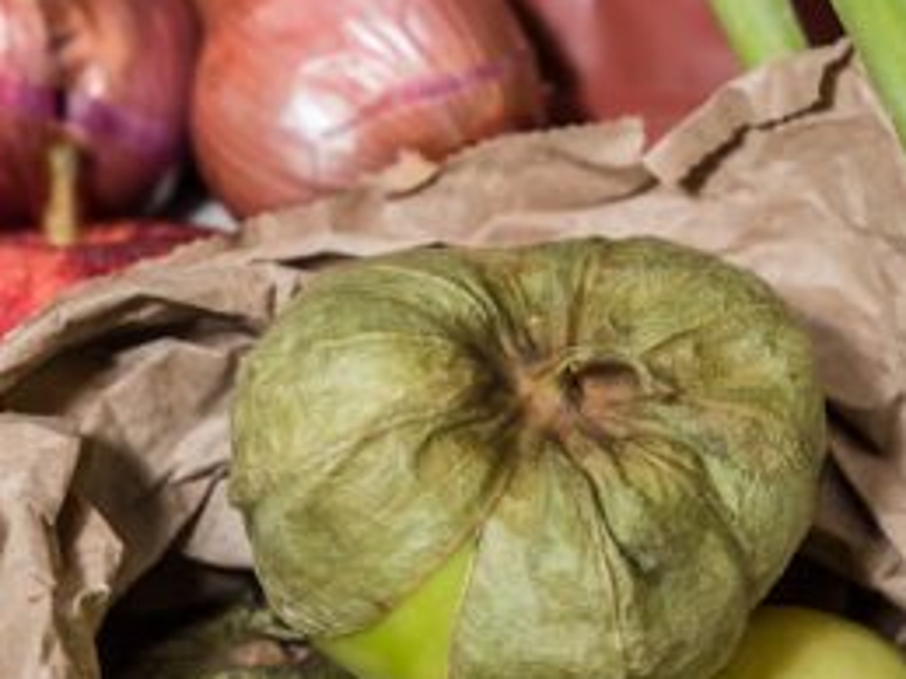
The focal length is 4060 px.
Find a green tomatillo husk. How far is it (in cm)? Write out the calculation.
Position in the image: (526, 477)
Opposite edges: (239, 498), (820, 449)
Apparent size = √((820 - 239)² + (498 - 449)²) = 583 px
Physical size ≈ 6.7 cm
Depth = focal length × physical size / apparent size = 4060 × 6.7 / 583 = 46.7 cm
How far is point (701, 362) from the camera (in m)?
0.473
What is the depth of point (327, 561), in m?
0.467
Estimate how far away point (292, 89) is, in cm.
60.6
